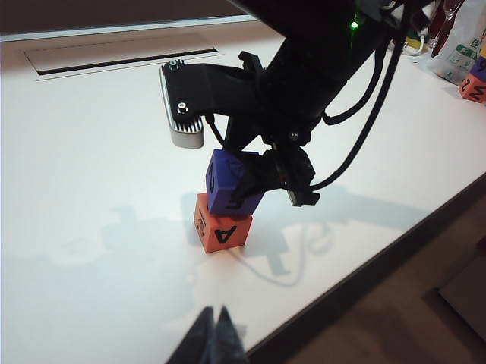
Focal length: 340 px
The distance from the fingertips to the purple block near [225, 172] is 26 centimeters.
Counting only the direction the gripper points, the orange block near [220, 231] is ahead of the jaw tips by 24 centimeters.
